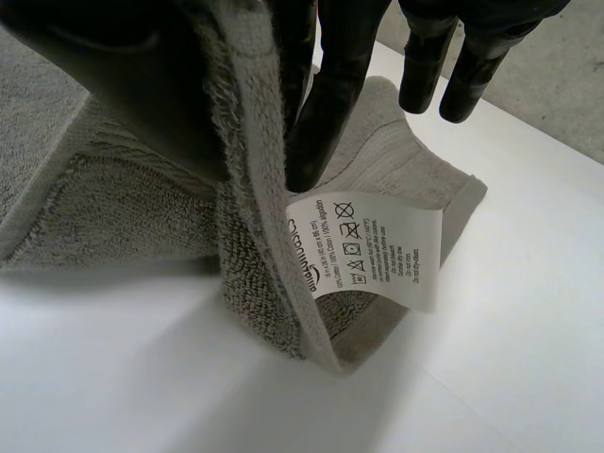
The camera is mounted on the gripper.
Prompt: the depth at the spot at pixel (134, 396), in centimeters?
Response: 22 centimeters

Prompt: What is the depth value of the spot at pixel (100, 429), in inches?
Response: 8 inches

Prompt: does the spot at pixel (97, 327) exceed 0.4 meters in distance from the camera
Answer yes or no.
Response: no

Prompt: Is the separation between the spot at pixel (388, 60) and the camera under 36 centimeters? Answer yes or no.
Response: no

